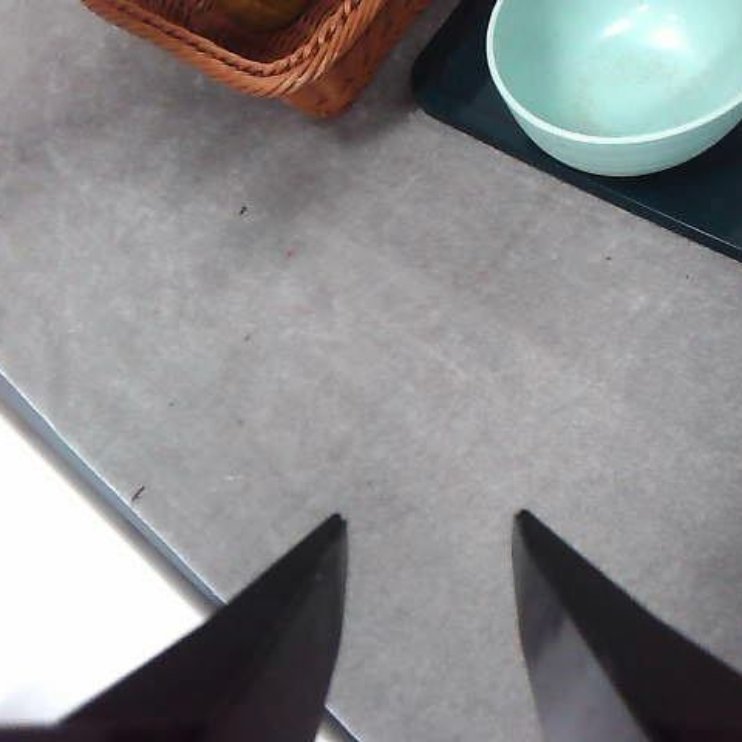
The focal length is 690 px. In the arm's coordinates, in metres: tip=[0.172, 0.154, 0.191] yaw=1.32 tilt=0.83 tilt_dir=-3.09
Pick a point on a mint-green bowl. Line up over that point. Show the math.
Mint-green bowl: at (622, 85)
Going straight down, the gripper lands at: (560, 613)
Offset right in the image ≈ 0.048 m
Offset up in the image ≈ 0.239 m
Image right, in the arm's axes = (cos(yaw), sin(yaw)) = (cos(1.32), sin(1.32)) = (0.248, 0.969)
Image up, in the arm's axes = (-sin(yaw), cos(yaw)) = (-0.969, 0.248)
Move = offset right × image right + offset up × image up = 0.048 × (0.248, 0.969) + 0.239 × (-0.969, 0.248) = (-0.220, 0.106) m
Target = tip + move = (0.172, 0.154) + (-0.220, 0.106) = (-0.048, 0.260) m
Distance to move = √((-0.220)² + 0.106²) = 0.244 m
Lined up already (within 0.02 m)? 0.244 ≥ 0.02, so no
